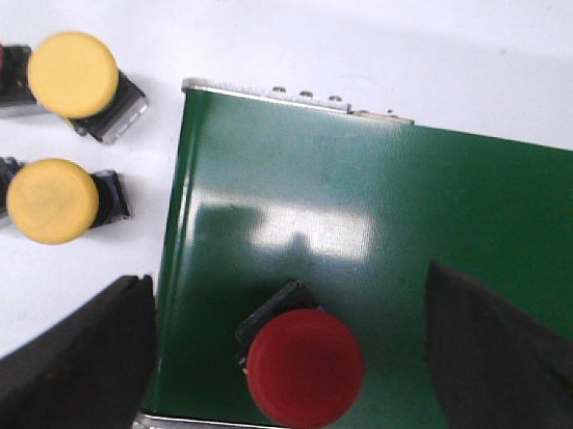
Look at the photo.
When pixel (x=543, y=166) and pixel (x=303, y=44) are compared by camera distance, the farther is pixel (x=303, y=44).
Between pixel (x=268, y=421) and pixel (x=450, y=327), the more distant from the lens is pixel (x=268, y=421).
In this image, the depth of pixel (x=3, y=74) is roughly 9.8 inches.
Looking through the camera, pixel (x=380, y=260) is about 9.7 inches away.
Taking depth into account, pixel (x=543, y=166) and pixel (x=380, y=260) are 3.7 inches apart.
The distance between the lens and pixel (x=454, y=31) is 12.7 inches.
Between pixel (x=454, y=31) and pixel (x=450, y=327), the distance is 10.6 inches.
